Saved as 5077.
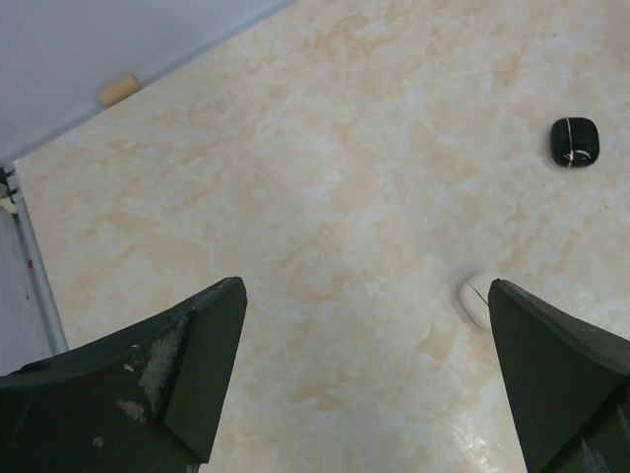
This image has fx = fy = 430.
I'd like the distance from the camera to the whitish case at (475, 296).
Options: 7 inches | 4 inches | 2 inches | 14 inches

14 inches

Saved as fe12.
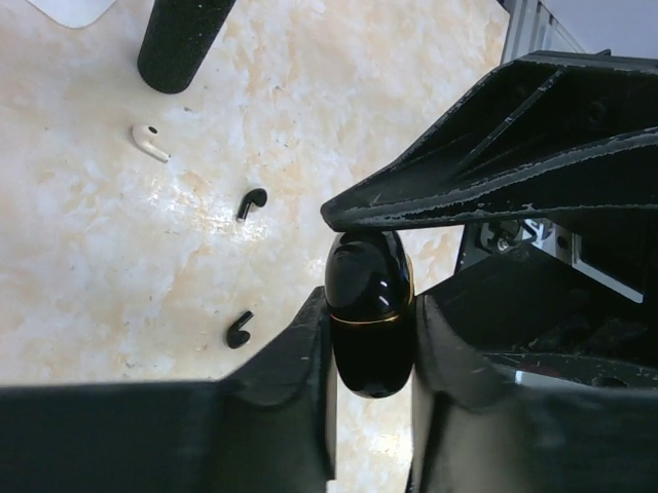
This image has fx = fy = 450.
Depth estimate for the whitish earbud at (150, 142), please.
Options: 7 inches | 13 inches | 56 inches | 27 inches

13 inches

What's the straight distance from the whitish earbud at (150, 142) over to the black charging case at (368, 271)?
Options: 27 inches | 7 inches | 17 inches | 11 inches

11 inches

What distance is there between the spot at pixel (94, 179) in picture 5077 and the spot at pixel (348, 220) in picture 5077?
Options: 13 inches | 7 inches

13 inches

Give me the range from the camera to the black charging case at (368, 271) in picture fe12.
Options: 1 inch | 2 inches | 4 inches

4 inches

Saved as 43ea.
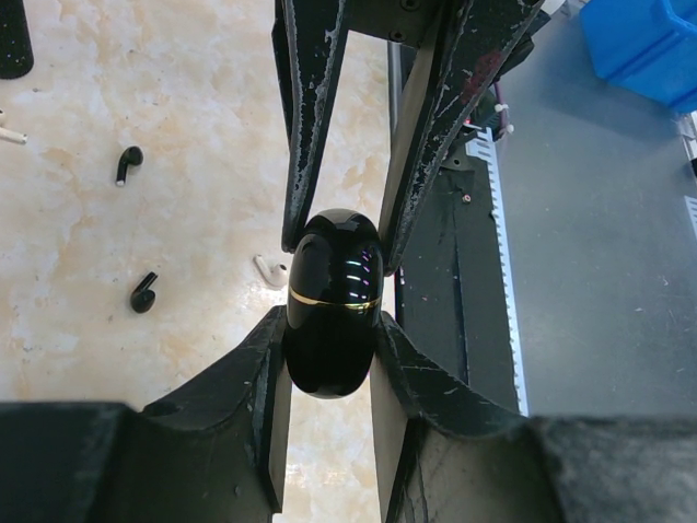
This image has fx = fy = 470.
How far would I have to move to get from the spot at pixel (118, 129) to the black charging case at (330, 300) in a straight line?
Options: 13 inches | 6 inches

13 inches

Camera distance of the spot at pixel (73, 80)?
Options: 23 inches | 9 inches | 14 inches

14 inches

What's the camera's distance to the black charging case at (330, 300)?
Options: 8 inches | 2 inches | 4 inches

4 inches

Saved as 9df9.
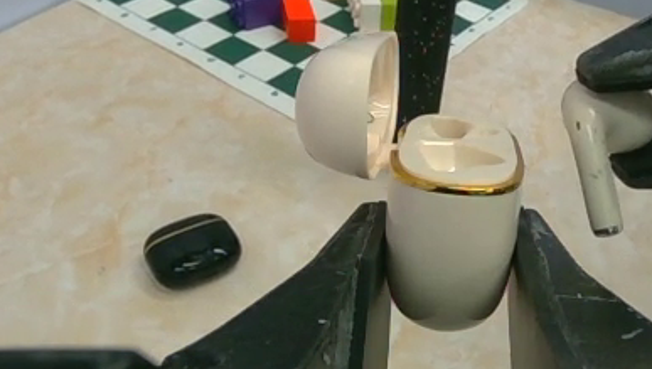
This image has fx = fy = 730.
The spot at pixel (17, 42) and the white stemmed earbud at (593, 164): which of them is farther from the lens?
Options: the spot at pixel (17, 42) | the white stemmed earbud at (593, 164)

the spot at pixel (17, 42)

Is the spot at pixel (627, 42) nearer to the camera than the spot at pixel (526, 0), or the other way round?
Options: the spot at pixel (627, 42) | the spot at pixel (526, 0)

the spot at pixel (627, 42)

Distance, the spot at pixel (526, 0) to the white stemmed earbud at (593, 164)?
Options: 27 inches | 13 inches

27 inches

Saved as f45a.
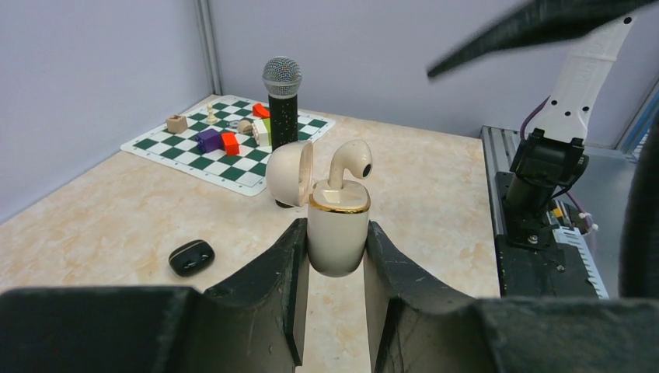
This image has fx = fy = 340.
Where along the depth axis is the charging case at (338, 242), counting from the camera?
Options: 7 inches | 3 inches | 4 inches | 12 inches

4 inches

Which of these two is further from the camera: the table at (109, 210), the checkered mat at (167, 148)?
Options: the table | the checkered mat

the checkered mat

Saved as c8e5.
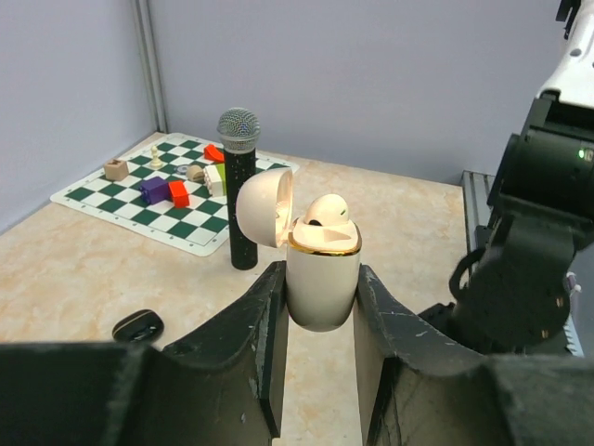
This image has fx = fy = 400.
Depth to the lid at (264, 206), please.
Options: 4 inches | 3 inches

4 inches

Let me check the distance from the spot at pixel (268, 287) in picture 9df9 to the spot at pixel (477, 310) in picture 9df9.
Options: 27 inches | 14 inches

14 inches

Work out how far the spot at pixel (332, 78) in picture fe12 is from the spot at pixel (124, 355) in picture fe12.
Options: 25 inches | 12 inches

12 inches

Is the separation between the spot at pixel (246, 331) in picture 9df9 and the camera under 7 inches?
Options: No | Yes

Yes

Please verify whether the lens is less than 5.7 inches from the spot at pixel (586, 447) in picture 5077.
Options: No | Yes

Yes

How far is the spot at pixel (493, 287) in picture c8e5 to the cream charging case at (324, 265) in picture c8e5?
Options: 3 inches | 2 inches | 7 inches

7 inches

